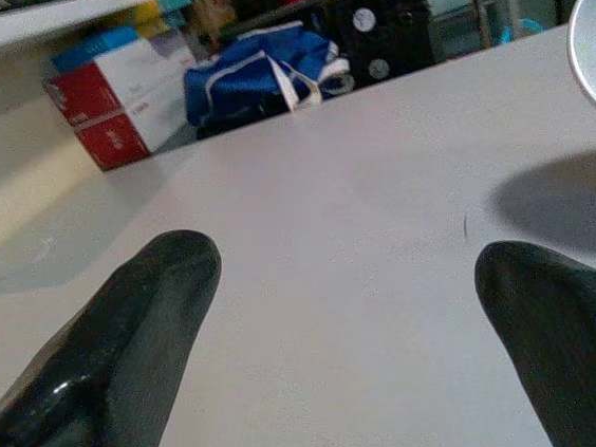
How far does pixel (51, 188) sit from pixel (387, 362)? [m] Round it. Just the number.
0.82
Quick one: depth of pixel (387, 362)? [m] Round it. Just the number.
0.24
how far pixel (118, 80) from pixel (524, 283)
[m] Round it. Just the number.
0.92
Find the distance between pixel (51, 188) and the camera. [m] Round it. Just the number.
0.85
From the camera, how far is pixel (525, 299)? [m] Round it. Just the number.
0.08
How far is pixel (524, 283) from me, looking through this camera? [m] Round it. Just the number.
0.08
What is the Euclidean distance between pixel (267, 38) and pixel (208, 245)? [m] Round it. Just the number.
0.81
